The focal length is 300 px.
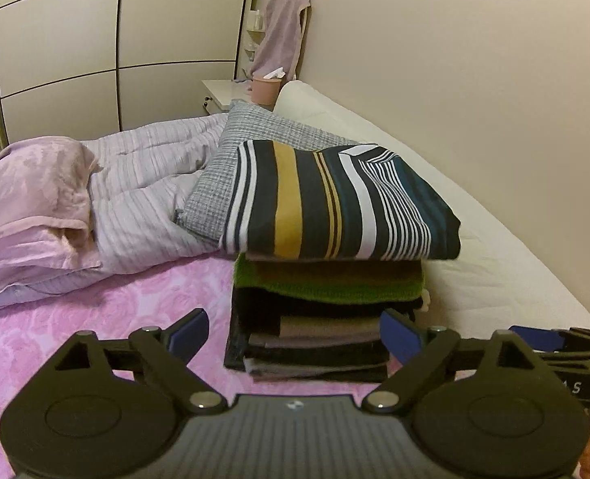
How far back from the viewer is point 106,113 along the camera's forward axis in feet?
5.109

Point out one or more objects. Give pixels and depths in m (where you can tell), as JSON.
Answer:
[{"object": "mauve garment", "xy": [281, 26], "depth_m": 1.236}, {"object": "folded striped shirt", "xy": [336, 201], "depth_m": 0.364}, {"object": "grey checked pillow", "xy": [230, 172]}, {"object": "pink flowered bedspread", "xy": [100, 306], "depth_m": 0.581}, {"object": "crumpled pink pillowcase", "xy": [31, 209]}, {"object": "cream padded headboard", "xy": [486, 274], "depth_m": 0.525}]

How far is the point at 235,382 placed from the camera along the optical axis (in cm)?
52.4

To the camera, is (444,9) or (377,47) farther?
(377,47)

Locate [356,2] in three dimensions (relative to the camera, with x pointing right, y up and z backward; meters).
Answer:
(0.230, 0.887, -0.856)

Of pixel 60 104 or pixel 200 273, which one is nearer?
pixel 200 273

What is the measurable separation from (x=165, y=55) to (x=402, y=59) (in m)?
1.501

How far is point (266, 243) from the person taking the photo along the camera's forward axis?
33.6cm

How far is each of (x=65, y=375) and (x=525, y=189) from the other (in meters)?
0.752

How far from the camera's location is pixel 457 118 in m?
0.659

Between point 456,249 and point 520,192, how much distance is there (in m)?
0.348

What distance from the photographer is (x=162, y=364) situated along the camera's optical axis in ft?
0.236

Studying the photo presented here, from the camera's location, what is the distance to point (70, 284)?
556 mm

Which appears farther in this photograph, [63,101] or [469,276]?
[63,101]

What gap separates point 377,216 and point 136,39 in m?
1.890

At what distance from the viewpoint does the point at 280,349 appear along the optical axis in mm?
485

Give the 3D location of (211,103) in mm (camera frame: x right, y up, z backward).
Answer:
(-448, 729, -1467)

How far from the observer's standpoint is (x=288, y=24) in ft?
3.912
